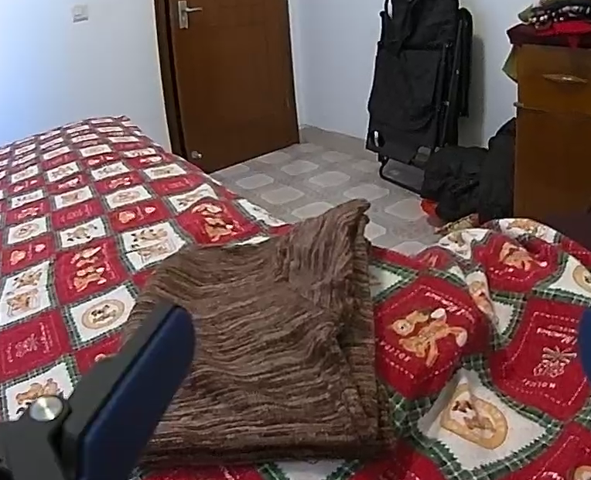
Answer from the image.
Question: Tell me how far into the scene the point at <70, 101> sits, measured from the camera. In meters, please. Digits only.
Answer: 2.31

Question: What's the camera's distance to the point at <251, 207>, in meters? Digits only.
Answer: 0.70

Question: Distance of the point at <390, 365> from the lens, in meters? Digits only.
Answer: 0.29

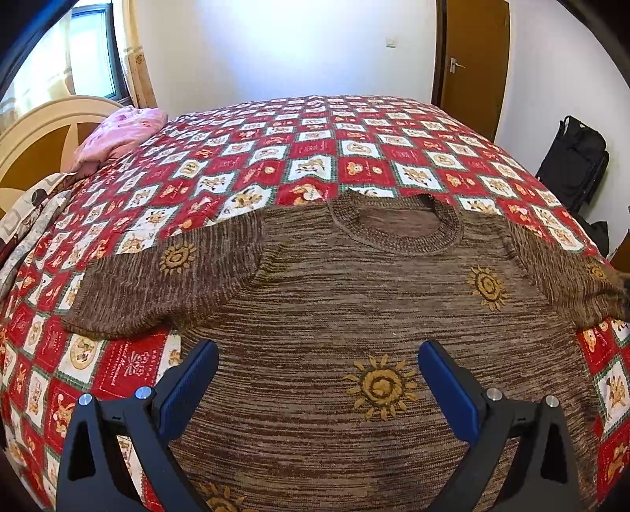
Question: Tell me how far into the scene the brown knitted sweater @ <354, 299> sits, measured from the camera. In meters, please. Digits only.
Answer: 0.22

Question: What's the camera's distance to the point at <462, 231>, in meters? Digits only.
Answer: 0.27

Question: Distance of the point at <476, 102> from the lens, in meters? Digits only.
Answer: 1.59

